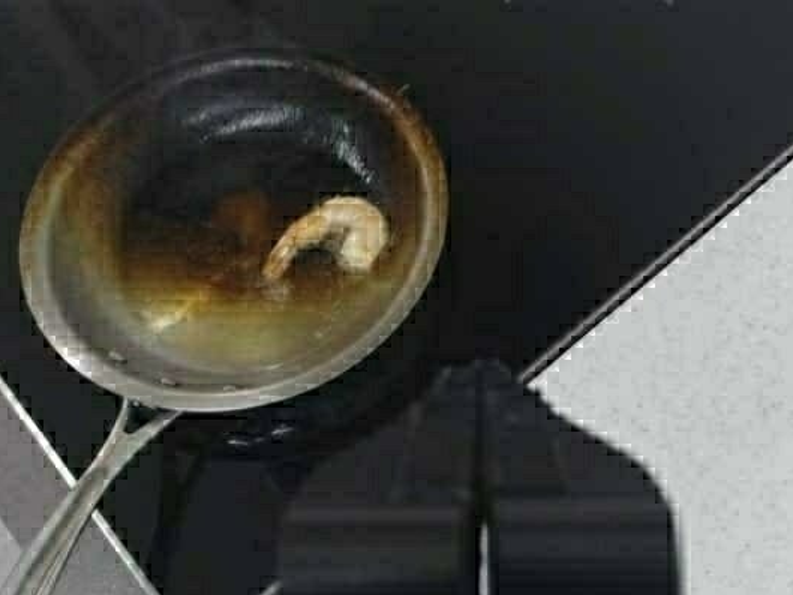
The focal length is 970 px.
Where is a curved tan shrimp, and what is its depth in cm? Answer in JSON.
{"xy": [347, 225], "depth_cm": 44.9}
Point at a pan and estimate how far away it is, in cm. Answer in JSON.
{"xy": [156, 206], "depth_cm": 45.9}
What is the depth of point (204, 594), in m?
0.392
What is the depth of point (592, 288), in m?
0.443
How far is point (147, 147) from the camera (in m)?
0.451
